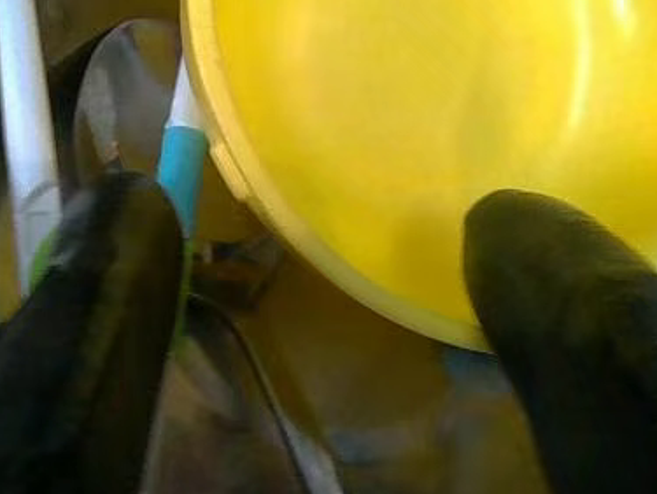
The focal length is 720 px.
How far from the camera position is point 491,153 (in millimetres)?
153

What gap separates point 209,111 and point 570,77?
9.9 centimetres

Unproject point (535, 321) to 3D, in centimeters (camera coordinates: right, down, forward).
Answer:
(2.4, 0.8, 8.2)

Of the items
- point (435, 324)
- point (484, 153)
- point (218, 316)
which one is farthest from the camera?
point (484, 153)

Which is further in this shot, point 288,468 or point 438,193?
point 438,193

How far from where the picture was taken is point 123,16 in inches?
5.34

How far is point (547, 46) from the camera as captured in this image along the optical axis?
159mm

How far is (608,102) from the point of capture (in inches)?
6.24

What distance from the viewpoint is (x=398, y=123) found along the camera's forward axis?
0.477 feet

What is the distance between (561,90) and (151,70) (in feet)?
0.30

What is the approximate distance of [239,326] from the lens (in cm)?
12.7

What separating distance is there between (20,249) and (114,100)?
0.04 meters

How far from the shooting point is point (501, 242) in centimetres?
9.5

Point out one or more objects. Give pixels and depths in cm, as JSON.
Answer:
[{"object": "yellow bowl", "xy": [508, 39], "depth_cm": 15.7}]

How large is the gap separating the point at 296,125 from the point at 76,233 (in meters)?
0.06

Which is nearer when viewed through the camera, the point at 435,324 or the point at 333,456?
the point at 435,324

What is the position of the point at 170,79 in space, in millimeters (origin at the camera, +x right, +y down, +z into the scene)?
(-32, -34, 139)

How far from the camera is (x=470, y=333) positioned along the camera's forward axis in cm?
10.6
